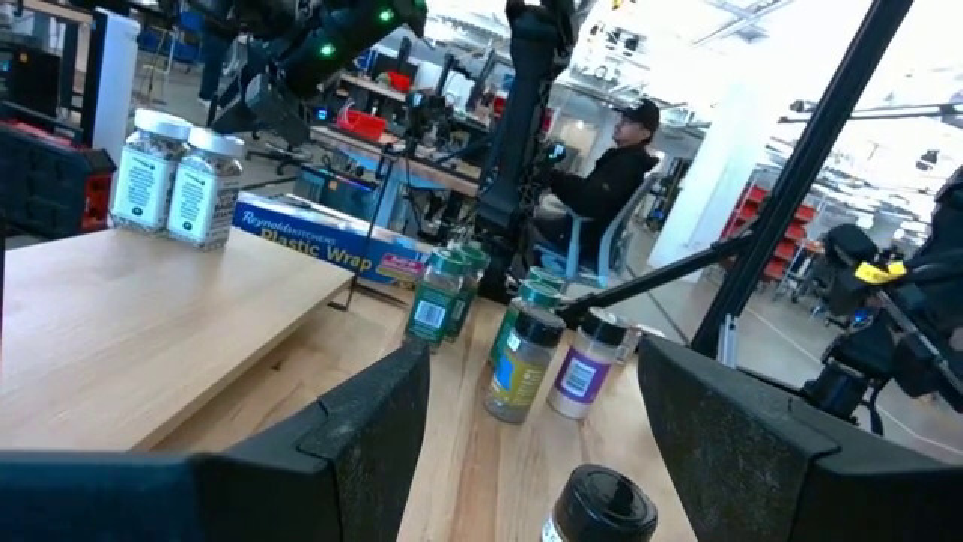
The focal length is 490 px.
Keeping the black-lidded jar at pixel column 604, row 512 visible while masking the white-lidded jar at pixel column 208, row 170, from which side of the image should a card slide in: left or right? Left.
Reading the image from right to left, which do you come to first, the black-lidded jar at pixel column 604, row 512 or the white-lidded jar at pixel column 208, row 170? The black-lidded jar.
